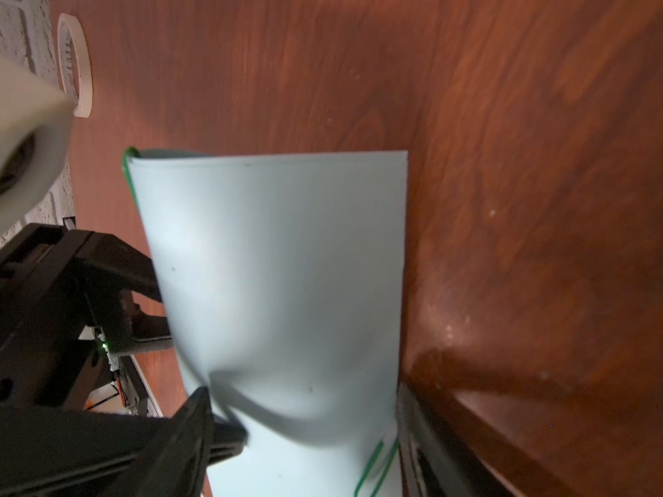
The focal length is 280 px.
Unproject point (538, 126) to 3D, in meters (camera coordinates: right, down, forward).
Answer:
(0.046, -0.026, 0.067)

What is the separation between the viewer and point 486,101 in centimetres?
7.2

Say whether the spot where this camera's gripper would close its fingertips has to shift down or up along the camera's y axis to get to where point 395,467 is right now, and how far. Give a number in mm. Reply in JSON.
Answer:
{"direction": "down", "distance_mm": 28}

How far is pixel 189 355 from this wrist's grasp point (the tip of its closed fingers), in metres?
0.056

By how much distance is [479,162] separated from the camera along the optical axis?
0.075 m

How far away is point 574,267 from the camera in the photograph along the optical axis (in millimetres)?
69

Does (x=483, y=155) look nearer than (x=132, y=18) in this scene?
Yes

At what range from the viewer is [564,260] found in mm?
69

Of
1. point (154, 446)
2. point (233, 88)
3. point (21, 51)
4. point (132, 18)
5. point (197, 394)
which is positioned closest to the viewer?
point (154, 446)

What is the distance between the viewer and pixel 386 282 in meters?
0.091

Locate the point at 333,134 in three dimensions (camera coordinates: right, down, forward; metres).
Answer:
(0.000, -0.038, 0.099)

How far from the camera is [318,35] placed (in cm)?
9.5

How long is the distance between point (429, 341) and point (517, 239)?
0.038 meters

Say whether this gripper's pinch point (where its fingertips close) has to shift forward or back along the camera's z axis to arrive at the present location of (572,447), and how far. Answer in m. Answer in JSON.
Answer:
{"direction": "back", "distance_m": 0.020}

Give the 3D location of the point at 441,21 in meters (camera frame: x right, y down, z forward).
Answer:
(0.028, -0.054, 0.074)

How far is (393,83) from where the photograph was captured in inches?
3.30

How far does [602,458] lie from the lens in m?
0.073

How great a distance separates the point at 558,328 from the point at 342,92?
3.40 inches

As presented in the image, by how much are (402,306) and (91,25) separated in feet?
1.096

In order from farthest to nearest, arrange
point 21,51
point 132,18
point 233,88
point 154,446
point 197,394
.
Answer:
1. point 21,51
2. point 132,18
3. point 233,88
4. point 197,394
5. point 154,446

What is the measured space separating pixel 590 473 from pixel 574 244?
5.3 cm

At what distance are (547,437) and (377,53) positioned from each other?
109 millimetres

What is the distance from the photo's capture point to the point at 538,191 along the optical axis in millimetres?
70

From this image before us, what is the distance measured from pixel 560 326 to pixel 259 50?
133 millimetres

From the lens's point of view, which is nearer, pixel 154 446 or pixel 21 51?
pixel 154 446

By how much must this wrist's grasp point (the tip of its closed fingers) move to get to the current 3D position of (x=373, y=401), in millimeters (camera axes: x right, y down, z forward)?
(23, 2, 8)

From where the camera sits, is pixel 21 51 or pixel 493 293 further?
pixel 21 51
